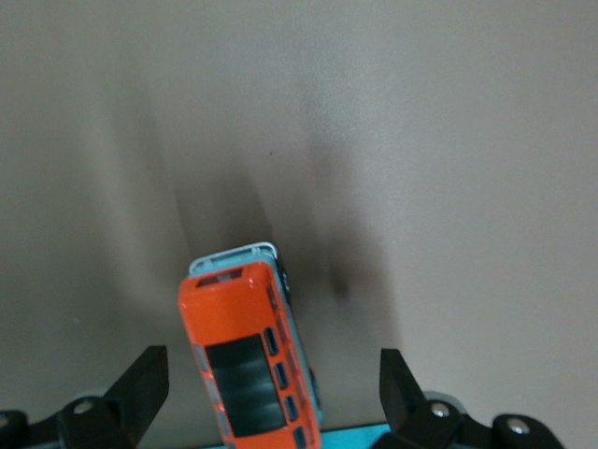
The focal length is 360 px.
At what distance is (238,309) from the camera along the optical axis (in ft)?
0.50

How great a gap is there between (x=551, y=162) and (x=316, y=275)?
0.15 m

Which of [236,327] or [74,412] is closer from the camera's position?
[74,412]

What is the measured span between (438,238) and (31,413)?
0.28 meters

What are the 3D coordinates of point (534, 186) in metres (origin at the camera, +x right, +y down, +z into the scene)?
(0.134, -0.023, 0.206)

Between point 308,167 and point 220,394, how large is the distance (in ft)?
0.40

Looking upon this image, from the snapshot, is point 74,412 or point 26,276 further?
point 26,276

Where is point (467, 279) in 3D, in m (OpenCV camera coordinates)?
(0.100, 0.032, 0.216)

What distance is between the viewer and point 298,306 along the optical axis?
0.22 metres

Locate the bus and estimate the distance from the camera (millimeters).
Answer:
[249,360], 156 millimeters

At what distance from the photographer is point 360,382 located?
0.748ft

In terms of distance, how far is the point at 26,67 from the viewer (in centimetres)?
19.6

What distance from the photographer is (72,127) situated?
0.20m

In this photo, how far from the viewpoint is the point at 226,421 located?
0.528ft

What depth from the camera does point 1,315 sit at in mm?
221

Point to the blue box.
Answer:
(355, 436)

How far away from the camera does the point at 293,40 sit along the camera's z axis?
0.632ft

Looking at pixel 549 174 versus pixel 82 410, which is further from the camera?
pixel 549 174

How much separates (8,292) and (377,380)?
0.23 m
